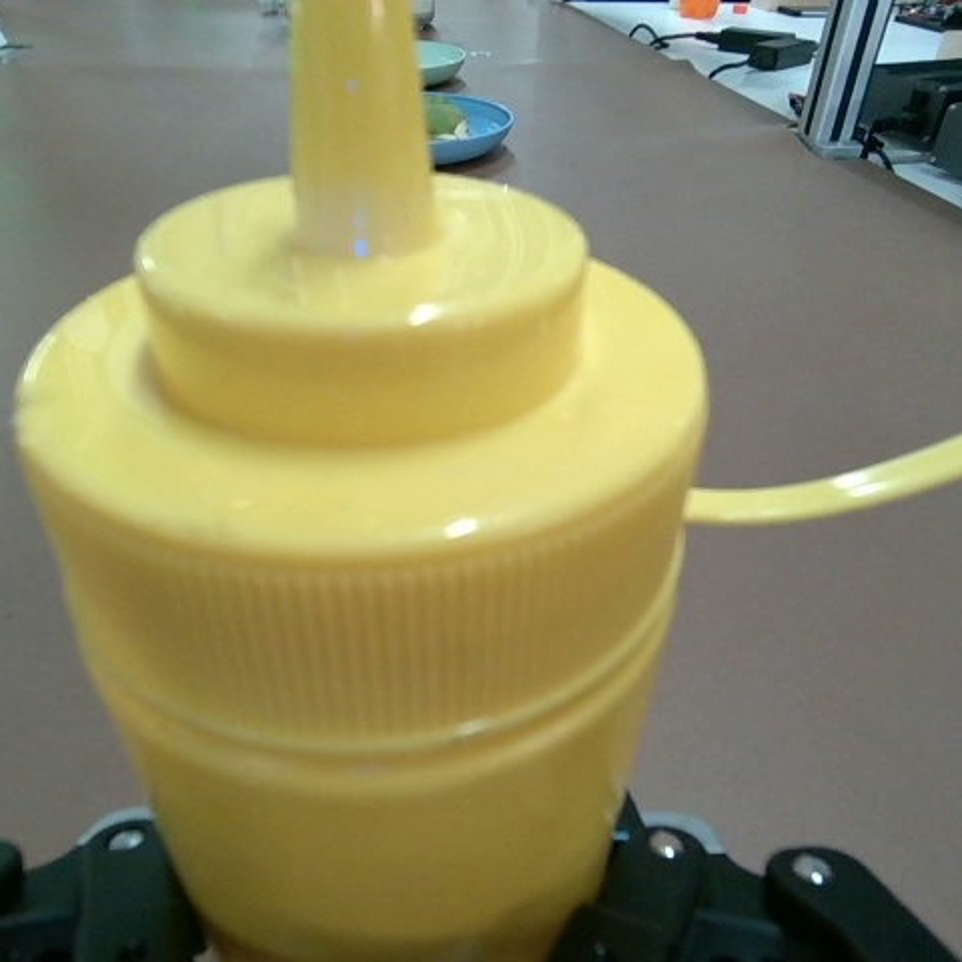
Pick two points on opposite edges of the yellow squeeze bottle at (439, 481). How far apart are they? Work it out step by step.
True size ~ 5.7 cm
Edge pixels: (31, 481), (690, 481)
Size in the image = 690 - 31 = 659 px
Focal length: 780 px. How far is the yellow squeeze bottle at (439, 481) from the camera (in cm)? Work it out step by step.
Depth = focal length * true size / size in the image = 780 * 5.7 / 659 = 6.7 cm
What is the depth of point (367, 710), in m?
0.068
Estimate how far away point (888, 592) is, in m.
0.271
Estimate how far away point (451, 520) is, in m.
0.060
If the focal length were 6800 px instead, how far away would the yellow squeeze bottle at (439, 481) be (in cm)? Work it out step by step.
Depth = focal length * true size / size in the image = 6800 * 5.7 / 659 = 58.8 cm
